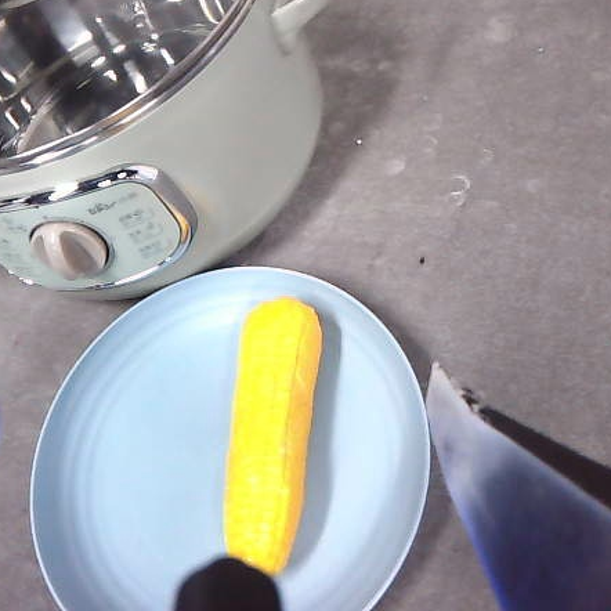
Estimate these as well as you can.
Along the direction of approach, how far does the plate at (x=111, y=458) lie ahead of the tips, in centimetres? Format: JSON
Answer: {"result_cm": 16.5}
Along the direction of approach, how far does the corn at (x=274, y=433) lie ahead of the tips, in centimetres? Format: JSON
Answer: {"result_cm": 11.8}
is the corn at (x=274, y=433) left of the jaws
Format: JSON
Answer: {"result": false}
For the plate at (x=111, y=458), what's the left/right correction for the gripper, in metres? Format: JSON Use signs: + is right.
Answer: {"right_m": -0.058}
